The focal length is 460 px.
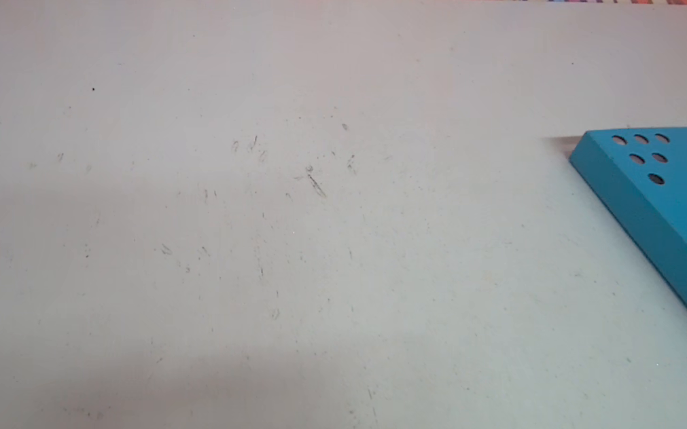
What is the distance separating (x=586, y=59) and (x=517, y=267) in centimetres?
22.9

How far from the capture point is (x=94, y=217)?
0.21 meters

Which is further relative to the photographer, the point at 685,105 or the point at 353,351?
the point at 685,105

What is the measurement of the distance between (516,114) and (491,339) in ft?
0.55

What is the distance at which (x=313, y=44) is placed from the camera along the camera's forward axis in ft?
1.12

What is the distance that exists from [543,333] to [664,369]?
0.05 m

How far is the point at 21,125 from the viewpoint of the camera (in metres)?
0.24

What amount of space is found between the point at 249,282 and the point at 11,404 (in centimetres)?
10.0

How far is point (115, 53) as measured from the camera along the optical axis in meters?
0.29

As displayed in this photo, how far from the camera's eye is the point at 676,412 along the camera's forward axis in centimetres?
20.3

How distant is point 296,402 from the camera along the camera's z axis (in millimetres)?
174

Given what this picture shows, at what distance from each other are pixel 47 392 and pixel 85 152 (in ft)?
0.41

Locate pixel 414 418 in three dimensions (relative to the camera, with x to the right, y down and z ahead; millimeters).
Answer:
(25, 73, 179)

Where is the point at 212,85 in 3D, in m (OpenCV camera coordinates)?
(-0.087, -0.079, 0.290)

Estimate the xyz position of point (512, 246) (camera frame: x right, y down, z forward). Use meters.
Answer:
(0.082, 0.015, 0.245)

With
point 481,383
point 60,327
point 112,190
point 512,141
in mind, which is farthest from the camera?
point 512,141

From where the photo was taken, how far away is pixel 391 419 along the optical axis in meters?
0.18

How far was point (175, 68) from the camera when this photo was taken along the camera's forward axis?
295 mm

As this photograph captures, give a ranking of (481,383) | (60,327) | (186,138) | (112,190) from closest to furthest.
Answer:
(60,327), (481,383), (112,190), (186,138)

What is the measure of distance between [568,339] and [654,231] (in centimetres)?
8.1

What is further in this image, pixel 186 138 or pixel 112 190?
pixel 186 138

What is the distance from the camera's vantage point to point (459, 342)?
0.20 m

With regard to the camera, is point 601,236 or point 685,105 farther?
point 685,105
